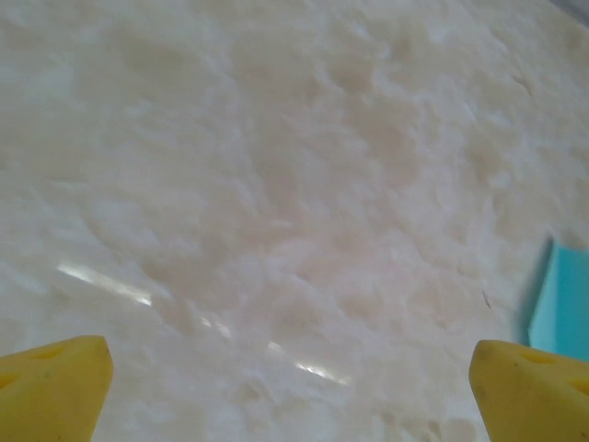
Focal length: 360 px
[request] Where along the depth axis is the plane located at [563, 308], counting from the camera? No need to be exact. Reply in plain English.
[reply] It's roughly 298 mm from the lens.
[request] How far to the side of the end effector does the plane located at [563, 308] lie? No need to be exact. Reply in plain English.
[reply] 227 mm right to line up with the plane located at [563, 308].
